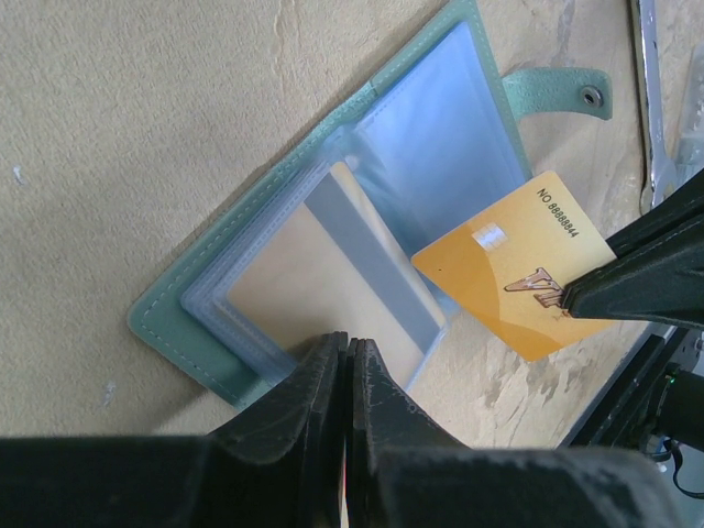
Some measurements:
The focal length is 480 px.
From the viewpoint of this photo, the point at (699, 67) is 0.332m away.
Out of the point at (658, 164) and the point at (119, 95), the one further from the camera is the point at (658, 164).
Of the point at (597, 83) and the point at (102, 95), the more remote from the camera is the point at (597, 83).
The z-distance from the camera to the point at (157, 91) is 0.119m.
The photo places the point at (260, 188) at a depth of 0.142m.
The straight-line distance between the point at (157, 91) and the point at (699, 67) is 0.382m.
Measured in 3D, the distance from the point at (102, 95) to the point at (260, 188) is 0.046m.
